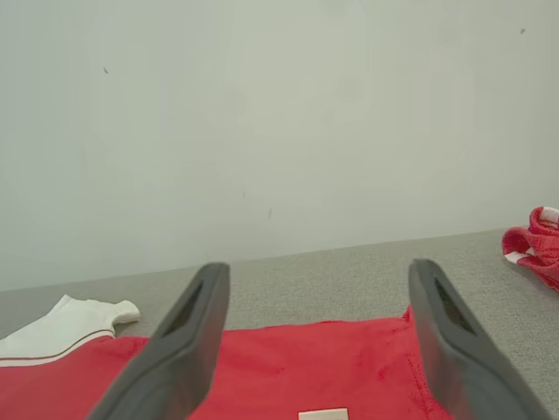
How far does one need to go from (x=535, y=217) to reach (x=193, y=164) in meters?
0.49

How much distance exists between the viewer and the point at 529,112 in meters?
0.59

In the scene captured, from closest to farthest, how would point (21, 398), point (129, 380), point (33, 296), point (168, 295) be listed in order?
point (129, 380) → point (21, 398) → point (168, 295) → point (33, 296)

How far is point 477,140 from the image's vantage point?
2.026 ft

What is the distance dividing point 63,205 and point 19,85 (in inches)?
7.24

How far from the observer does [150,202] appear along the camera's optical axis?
746 millimetres

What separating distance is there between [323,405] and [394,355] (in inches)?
2.47

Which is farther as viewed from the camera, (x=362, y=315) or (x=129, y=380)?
(x=362, y=315)

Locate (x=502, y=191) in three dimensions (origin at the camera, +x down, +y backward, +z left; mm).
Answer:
(-29, -631, -327)

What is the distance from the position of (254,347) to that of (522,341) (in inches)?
7.67

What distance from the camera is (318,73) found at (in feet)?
2.08

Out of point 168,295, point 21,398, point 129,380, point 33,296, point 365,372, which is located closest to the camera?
point 129,380

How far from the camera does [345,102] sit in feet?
2.10

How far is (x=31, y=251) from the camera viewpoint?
817 mm

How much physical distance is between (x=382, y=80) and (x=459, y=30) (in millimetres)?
114

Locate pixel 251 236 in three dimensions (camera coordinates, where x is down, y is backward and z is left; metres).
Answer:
(0.042, -0.732, 0.042)

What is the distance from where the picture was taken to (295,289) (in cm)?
43.2

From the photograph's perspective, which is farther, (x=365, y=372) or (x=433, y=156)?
(x=433, y=156)

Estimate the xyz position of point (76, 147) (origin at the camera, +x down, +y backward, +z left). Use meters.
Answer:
(-0.093, -0.740, 0.305)

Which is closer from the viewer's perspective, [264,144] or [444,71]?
[444,71]

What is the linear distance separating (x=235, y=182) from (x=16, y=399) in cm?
42.3

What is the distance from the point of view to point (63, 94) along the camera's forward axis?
0.72 meters

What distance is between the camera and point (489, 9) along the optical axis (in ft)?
1.87
